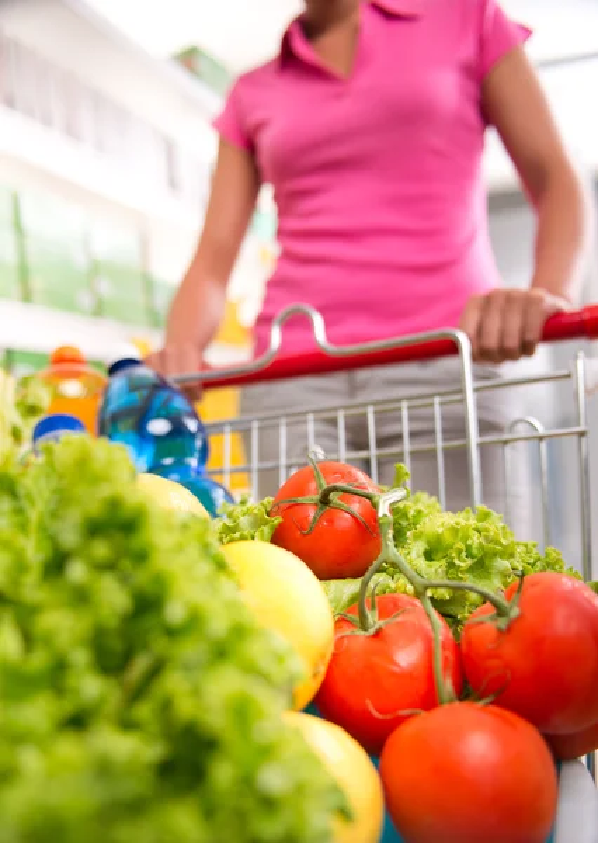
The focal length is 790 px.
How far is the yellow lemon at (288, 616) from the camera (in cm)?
37.4
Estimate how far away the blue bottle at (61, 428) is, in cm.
85.5
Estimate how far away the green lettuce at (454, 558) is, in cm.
56.1
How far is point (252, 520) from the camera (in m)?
0.496
